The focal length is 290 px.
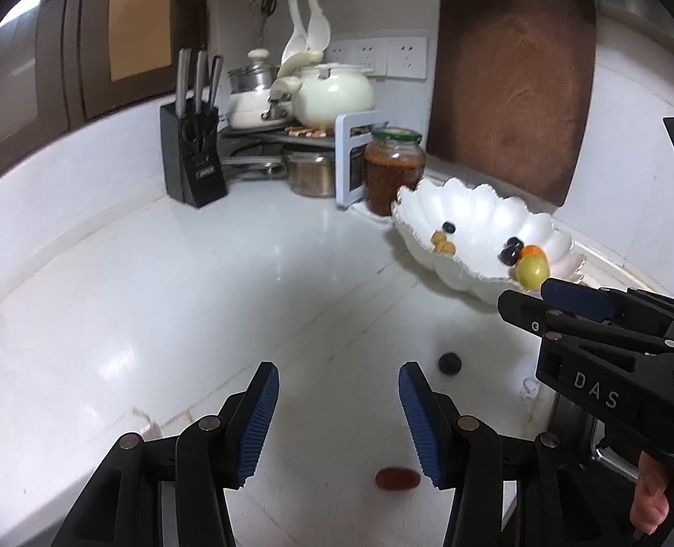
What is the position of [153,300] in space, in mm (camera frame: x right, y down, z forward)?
(-239, 31, 320)

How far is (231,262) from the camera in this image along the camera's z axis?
38.2 cm

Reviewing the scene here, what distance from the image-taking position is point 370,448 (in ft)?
0.621

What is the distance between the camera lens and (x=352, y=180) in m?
0.479

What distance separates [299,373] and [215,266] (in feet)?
0.685

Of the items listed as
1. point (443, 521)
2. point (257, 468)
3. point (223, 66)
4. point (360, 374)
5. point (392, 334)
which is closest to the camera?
point (443, 521)

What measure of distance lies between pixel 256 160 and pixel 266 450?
54.4cm

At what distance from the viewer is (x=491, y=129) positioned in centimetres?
37.9

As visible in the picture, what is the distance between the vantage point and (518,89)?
0.311 metres

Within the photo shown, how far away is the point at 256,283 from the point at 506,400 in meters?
0.304

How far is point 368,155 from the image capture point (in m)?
0.428

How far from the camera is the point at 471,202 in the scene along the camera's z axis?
445 mm

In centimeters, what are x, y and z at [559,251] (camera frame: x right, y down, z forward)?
(33.0, -3.9, 33.8)

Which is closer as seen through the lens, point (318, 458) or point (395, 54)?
point (318, 458)

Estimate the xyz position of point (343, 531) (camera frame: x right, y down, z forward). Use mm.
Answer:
(4, 173, 136)

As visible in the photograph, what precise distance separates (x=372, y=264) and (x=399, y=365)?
156mm

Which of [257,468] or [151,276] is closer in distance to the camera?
[257,468]

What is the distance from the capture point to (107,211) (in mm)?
511

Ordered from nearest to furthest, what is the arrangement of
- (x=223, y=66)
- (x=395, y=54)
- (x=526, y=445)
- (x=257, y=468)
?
1. (x=526, y=445)
2. (x=257, y=468)
3. (x=395, y=54)
4. (x=223, y=66)

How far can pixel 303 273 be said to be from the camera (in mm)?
361

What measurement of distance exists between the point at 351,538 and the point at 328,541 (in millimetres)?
15

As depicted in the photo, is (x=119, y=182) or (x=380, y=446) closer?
(x=380, y=446)

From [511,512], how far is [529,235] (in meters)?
0.406
